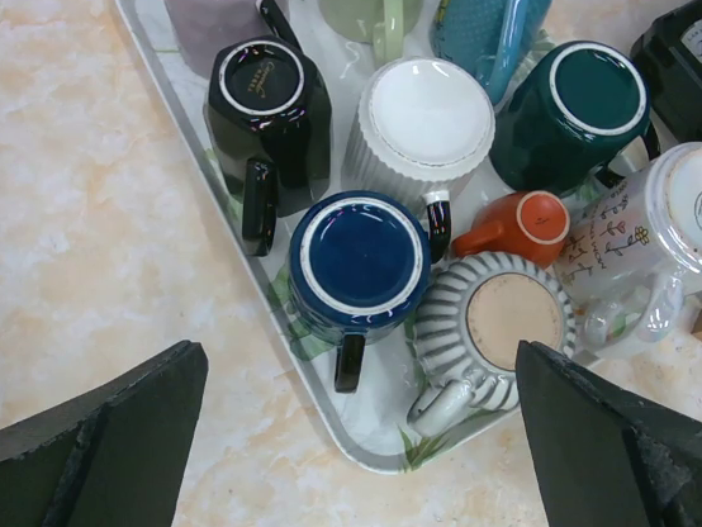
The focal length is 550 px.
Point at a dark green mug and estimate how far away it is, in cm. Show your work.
Position in the image: (578, 96)
Opposite edges: (552, 50), (581, 181)
Apparent span = √((581 − 552)² + (181 − 50)²) = 134 px
Actual span ≈ 9.2 cm
Depth = focal length × actual span / apparent span = 550 × 9.2 / 134 = 37.8 cm
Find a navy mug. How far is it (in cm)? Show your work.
Position in the image: (360, 255)
Opposite edges: (290, 239), (401, 322)
Apparent span = √((401 − 290)² + (322 − 239)²) = 139 px
Actual span ≈ 7.8 cm
Depth = focal length × actual span / apparent span = 550 × 7.8 / 139 = 30.9 cm
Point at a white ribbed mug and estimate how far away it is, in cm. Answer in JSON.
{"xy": [430, 107], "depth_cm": 32.7}
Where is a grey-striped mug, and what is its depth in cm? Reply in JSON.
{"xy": [503, 317], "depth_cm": 32.2}
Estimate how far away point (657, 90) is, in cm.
44.6
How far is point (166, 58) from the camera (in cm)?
42.7
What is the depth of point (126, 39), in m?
0.431
